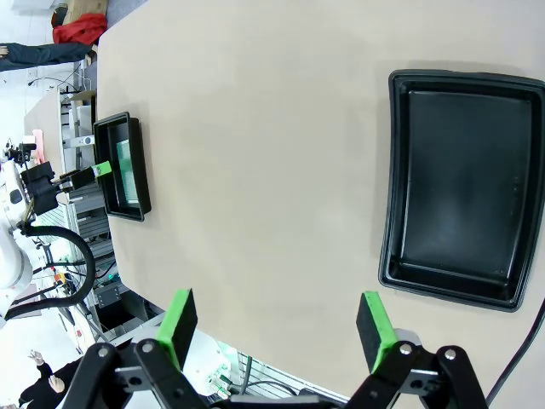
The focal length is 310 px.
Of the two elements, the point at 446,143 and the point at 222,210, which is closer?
the point at 446,143

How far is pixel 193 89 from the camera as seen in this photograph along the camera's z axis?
1.276 feet

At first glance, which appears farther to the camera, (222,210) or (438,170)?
(222,210)

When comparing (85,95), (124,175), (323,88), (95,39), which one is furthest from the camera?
(95,39)

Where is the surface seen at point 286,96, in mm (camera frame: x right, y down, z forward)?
(16, -126, 312)

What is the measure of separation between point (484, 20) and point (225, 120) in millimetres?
314

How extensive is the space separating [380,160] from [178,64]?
318 millimetres

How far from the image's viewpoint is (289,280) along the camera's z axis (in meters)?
0.37

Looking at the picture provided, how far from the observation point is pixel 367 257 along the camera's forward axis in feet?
0.99

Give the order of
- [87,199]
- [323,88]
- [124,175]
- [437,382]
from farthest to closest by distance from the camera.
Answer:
[87,199] → [124,175] → [323,88] → [437,382]

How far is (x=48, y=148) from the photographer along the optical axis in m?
1.33

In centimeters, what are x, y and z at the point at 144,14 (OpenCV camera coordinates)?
(-22.4, -35.0, 42.1)

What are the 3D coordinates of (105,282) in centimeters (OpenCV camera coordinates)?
(-108.3, 44.9, 173.8)

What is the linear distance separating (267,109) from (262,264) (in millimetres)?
193

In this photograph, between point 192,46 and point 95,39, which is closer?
point 192,46

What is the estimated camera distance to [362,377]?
1.109 ft

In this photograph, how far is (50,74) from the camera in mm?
2239

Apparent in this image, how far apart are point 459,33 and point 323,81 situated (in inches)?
5.67

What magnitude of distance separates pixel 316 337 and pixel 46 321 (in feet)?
9.93

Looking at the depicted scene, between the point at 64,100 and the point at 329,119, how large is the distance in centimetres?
257.2

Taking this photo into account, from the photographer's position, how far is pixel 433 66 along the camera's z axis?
0.22m

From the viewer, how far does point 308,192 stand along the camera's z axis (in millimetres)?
325

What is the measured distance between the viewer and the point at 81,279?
1.38 m
